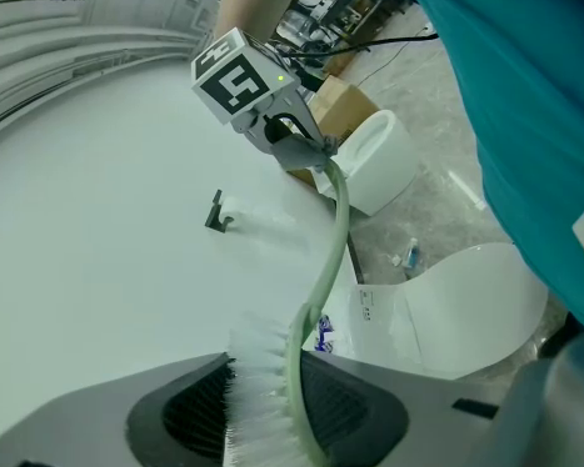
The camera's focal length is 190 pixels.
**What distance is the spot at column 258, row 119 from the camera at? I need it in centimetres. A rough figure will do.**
24 centimetres

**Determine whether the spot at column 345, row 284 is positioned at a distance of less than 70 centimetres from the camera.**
no

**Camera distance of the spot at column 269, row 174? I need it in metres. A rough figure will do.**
1.38 metres

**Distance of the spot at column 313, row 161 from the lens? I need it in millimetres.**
284 millimetres

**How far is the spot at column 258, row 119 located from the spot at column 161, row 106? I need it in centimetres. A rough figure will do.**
163 centimetres

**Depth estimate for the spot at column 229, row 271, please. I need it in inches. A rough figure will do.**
29 inches

